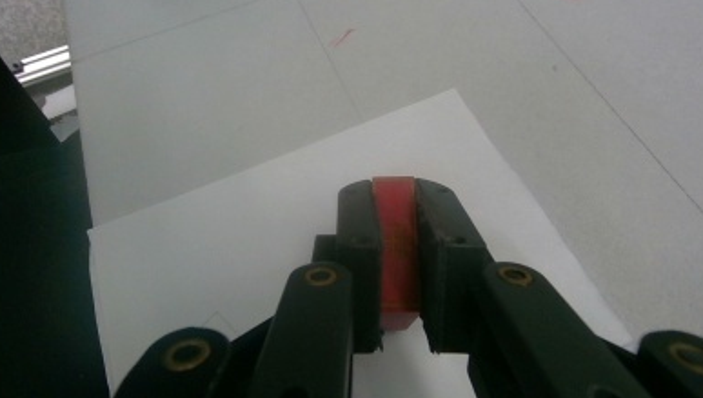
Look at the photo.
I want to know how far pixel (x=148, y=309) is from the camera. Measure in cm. Roughly 13.0 cm.
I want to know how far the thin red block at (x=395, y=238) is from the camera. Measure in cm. Roughly 9.7 cm.
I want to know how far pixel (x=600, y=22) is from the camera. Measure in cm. Roughly 17.0 cm.
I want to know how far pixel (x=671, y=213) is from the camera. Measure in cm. Roughly 13.3 cm.
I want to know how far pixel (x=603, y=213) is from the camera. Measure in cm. Roughly 13.4 cm.
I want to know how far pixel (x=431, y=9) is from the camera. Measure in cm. Roughly 17.7 cm.
